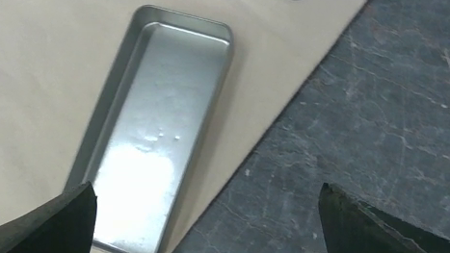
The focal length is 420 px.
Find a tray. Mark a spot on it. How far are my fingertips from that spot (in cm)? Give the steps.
Where the fingertips would meet: at (206, 191), depth ≈ 15.0 cm
Tray: at (169, 70), depth ≈ 36.3 cm
Forward = object depth - fingertip depth = 36.3 - 15.0 = 21.3 cm
Right of the fingertips ≈ -3.5 cm
Down from the fingertips ≈ -8.1 cm
Distance = sqrt(forward^2 + right^2 + down^2) = sqrt(21.3^2 + (-3.5)^2 + (-8.1)^2) = 23.1 cm
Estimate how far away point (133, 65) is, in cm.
36.7
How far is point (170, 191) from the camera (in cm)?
34.1
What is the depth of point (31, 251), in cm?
9.6
